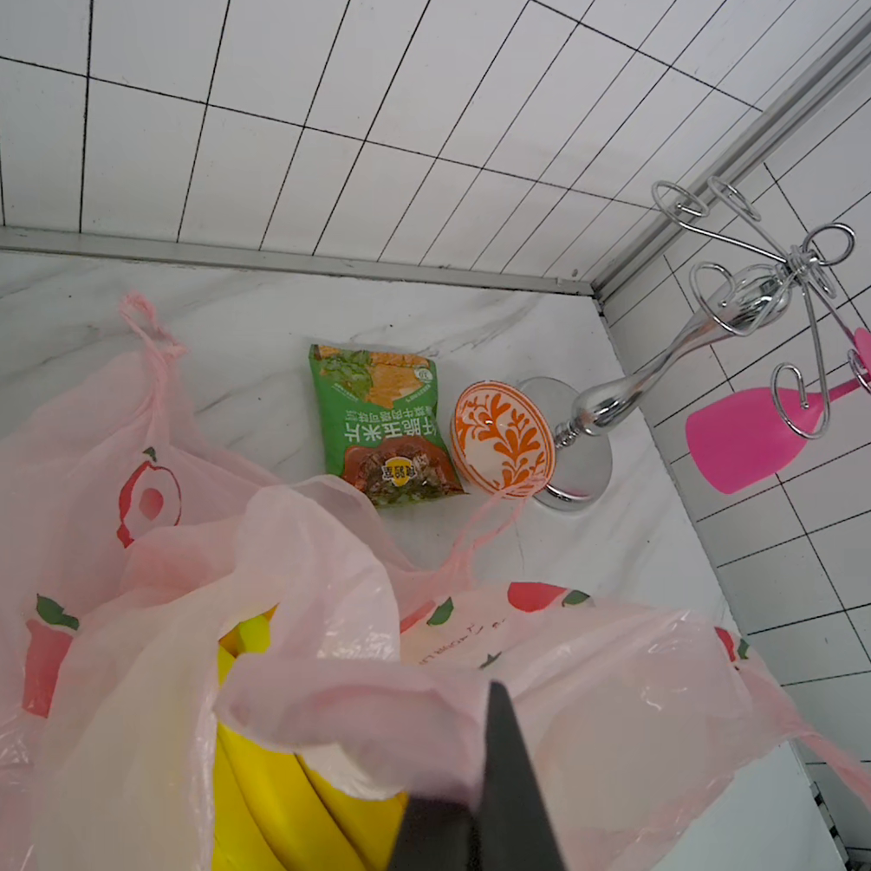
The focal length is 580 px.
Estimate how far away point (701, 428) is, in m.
0.56
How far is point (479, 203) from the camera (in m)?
0.66
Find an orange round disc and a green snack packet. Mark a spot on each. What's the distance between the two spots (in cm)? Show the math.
Orange round disc: at (503, 438), depth ≈ 59.6 cm
Green snack packet: at (379, 424), depth ≈ 52.0 cm
Offset in the image plane ≈ 11.8 cm
Depth offset = 59.6 - 52.0 = 7.6 cm
Distance = √(offset in the image plane² + depth offset²) = √(11.8² + 7.6²) = 14.0 cm
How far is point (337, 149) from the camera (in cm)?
53.5
